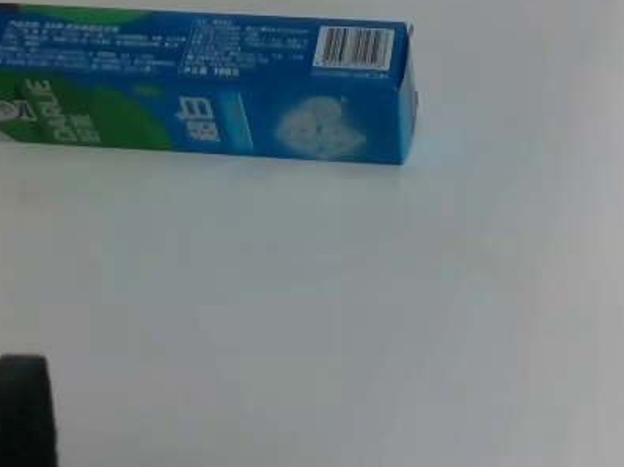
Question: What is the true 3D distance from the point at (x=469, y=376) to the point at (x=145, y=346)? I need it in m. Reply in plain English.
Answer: About 0.141 metres, straight-line.

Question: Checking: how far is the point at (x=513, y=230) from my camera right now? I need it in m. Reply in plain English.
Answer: Approximately 0.446 metres.

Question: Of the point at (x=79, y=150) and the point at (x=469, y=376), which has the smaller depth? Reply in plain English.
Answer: The point at (x=469, y=376) is closer to the camera.

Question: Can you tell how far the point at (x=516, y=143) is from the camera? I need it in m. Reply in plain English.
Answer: It's 0.475 metres away.

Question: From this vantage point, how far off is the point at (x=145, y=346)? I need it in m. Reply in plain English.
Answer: It's roughly 0.427 metres from the lens.

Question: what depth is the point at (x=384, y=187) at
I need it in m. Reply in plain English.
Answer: 0.466 metres.

